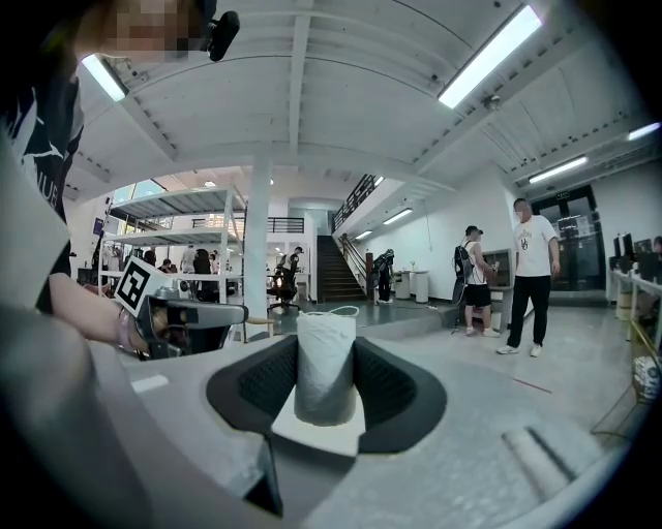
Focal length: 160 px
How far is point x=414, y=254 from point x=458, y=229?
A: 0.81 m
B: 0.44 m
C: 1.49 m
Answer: C
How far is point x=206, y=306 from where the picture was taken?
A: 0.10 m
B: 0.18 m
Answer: B
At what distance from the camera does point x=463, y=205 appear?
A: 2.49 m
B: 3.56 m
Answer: A
